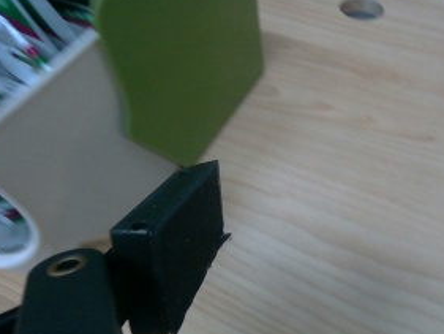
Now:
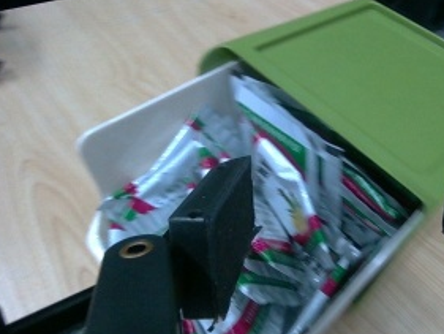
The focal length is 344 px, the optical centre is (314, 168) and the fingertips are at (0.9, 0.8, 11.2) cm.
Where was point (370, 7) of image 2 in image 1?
out of view
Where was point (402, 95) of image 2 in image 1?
out of view
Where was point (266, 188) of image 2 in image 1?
[1, 59]
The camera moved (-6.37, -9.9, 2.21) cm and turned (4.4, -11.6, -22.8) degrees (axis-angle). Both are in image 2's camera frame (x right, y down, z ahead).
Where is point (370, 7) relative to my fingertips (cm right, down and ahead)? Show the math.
In image 1: out of view, so can't triangulate
Estimated depth: about 24.3 cm
Right of the camera = (x - centre x) * depth / focal length = (370 - 314) * 24.3 / 344 = 4.0 cm
Down from the camera = (y - centre y) * depth / focal length = (7 - 168) * 24.3 / 344 = -11.4 cm
From the fingertips = (right, down, depth) - fingertips = (4.0, -11.4, 24.3) - (0.9, 0.8, 11.2) = (3.1, -12.2, 13.1) cm
Would the fingertips close on that exact spot? no
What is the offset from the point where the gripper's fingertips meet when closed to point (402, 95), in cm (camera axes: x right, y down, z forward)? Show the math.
In image 1: out of view, so can't triangulate
Estimated depth: about 18.3 cm
Right of the camera = (x - centre x) * depth / focal length = (402 - 314) * 18.3 / 344 = 4.7 cm
Down from the camera = (y - centre y) * depth / focal length = (95 - 168) * 18.3 / 344 = -3.9 cm
From the fingertips = (right, down, depth) - fingertips = (4.7, -3.9, 18.3) - (0.9, 0.8, 11.2) = (3.8, -4.7, 7.1) cm
Would the fingertips close on that exact spot? no
